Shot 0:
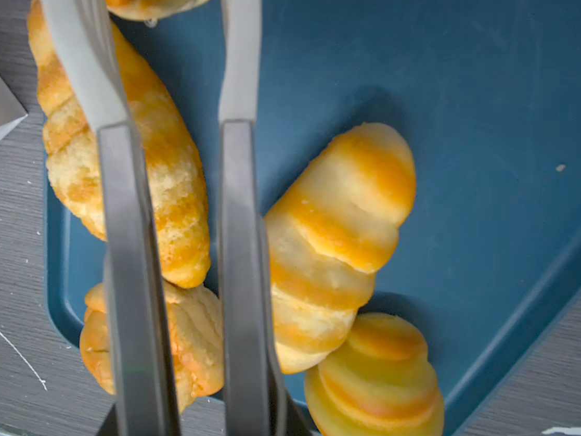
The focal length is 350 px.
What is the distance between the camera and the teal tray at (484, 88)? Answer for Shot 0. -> 16.5 centimetres
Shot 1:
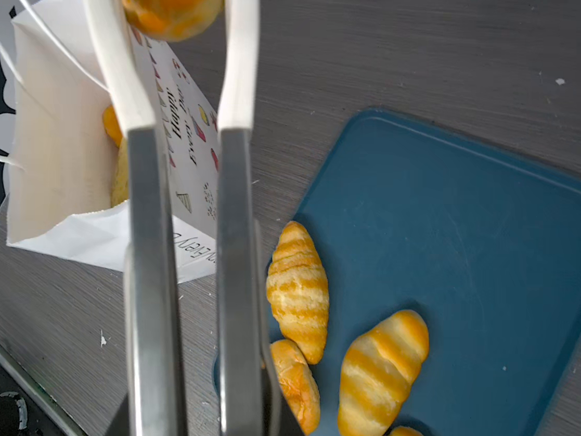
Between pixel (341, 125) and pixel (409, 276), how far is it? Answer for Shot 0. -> 8.7 centimetres
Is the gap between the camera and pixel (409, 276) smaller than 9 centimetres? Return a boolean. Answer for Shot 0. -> False
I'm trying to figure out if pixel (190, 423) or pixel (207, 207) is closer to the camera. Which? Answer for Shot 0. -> Pixel (207, 207)
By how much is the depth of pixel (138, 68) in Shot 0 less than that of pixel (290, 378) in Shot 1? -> 24.3 centimetres
